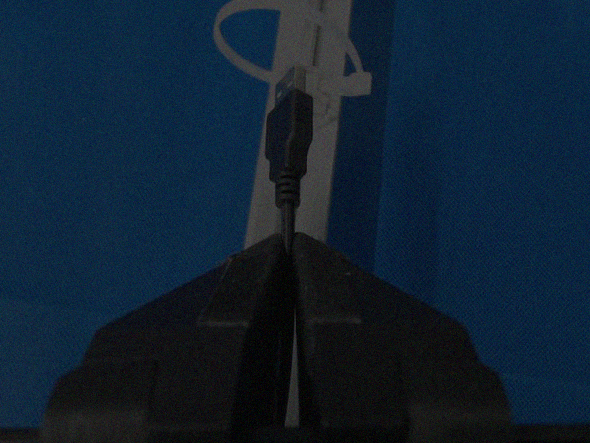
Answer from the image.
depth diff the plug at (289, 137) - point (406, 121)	-11.9cm
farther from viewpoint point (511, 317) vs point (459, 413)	Point (511, 317)
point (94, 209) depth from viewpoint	24.5cm
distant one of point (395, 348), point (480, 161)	Point (480, 161)
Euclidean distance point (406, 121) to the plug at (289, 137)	13.2cm
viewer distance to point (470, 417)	6.6cm
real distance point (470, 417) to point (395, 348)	1.9cm
